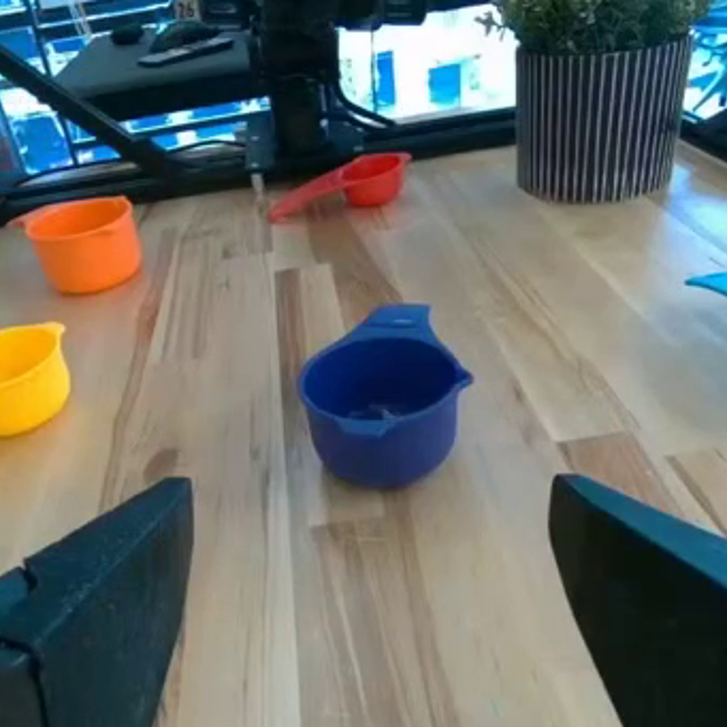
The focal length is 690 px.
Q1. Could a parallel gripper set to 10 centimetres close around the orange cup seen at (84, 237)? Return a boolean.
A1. True

